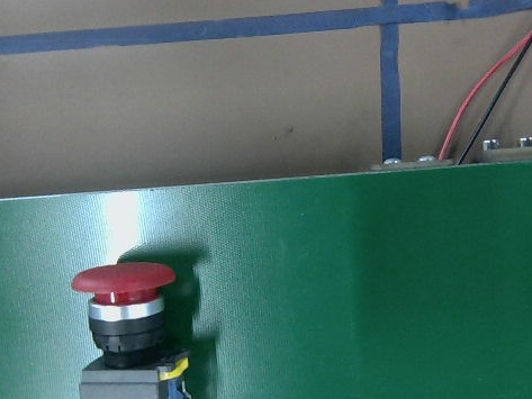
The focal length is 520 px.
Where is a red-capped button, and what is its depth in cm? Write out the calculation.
Location: (129, 283)
Endpoints: (77, 289), (174, 277)
Apparent span = sqrt((174 - 77)**2 + (289 - 277)**2) = 98 px
Actual span ~ 3.8 cm
Distance = focal length * actual span / apparent span = 520 * 3.8 / 98 = 20.2 cm
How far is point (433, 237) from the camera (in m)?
0.219
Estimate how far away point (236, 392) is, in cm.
23.2
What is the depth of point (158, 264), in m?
0.228
